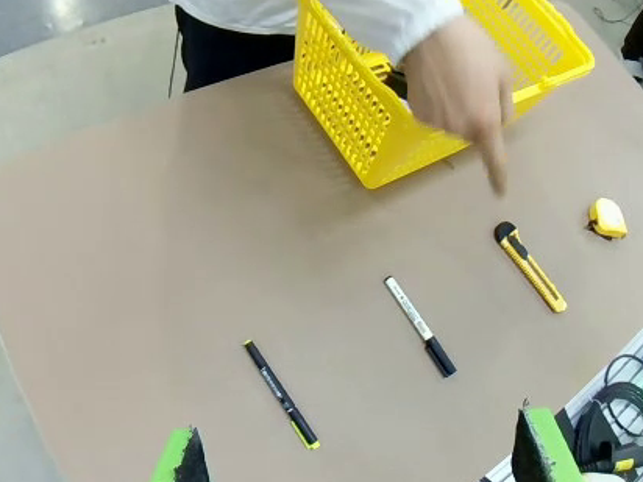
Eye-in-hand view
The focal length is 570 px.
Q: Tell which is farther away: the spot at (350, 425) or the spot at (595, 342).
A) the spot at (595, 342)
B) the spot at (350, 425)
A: A
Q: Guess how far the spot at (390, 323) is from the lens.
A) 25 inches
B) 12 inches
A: A
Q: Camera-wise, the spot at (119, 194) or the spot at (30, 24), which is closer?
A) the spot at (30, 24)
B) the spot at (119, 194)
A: B
